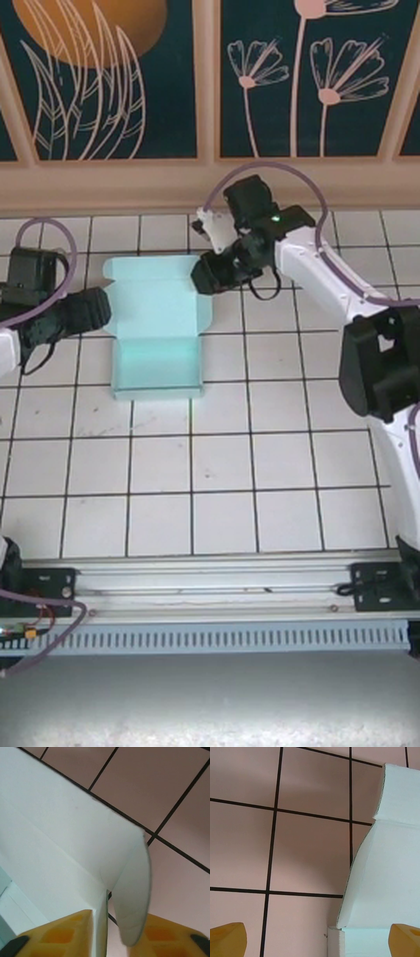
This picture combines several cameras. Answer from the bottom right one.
the paper box near <412, 867> lateral side: Right.
camera range to the paper box near <412, 867>: 16.6 cm.
